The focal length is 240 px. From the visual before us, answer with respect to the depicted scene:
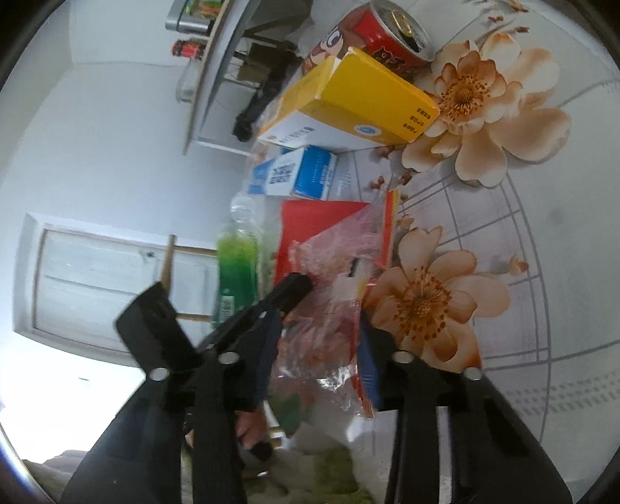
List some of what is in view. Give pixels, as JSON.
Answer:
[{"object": "red can", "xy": [387, 35]}]

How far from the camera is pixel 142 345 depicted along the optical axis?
127 mm

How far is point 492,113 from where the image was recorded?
7.9cm

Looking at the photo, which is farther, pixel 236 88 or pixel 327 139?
pixel 236 88

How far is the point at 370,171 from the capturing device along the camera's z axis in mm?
162

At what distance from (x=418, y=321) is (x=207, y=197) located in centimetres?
158.2

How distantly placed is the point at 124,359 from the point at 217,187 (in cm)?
145.9

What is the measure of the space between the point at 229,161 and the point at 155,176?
1.768ft

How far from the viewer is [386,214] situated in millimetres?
143

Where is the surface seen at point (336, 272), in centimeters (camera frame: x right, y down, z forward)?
(1.5, 1.2, 17.6)

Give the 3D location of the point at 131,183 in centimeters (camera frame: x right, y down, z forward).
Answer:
(-121.7, -47.7, 117.1)

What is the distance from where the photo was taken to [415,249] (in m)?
0.121

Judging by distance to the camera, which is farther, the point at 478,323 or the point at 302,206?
the point at 302,206

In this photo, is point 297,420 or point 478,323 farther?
point 297,420

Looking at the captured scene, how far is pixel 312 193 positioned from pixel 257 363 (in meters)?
0.151

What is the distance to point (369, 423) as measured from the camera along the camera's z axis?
0.120 metres

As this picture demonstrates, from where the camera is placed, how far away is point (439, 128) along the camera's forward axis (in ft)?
0.363

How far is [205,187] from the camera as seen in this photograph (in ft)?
4.656
